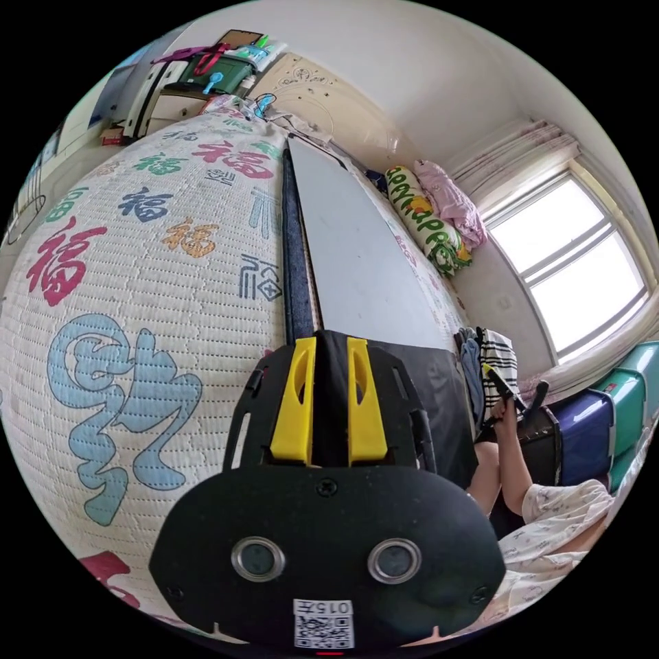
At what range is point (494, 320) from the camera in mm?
1509

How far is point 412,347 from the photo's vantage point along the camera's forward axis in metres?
0.44

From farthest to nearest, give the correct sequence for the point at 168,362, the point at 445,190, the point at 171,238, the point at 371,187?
1. the point at 371,187
2. the point at 445,190
3. the point at 171,238
4. the point at 168,362

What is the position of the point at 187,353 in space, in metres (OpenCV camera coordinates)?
(-0.163, 0.018, 0.180)

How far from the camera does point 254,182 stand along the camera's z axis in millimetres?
385

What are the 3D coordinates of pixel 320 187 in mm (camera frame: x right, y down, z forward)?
(-43, -561, 591)

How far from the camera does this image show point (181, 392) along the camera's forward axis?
162 mm

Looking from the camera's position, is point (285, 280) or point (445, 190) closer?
point (285, 280)

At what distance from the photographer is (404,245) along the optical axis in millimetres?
1043

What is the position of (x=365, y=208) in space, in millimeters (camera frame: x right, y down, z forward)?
(161, -627, 808)

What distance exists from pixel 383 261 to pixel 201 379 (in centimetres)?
60.9

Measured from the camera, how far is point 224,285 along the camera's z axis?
23.8 centimetres

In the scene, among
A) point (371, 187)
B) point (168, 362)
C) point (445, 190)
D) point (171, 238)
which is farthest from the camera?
point (371, 187)

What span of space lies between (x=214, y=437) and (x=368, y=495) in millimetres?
195

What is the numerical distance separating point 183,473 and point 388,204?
2.20 metres

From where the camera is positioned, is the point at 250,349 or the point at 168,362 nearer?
the point at 168,362

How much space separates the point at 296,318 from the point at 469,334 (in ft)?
3.13

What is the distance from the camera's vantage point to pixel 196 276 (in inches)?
8.48

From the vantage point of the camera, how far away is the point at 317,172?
2.205 feet

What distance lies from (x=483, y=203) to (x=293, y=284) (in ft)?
8.31

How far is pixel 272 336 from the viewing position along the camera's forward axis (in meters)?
0.26

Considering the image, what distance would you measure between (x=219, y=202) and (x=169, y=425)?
0.38 meters

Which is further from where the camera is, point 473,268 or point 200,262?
point 473,268
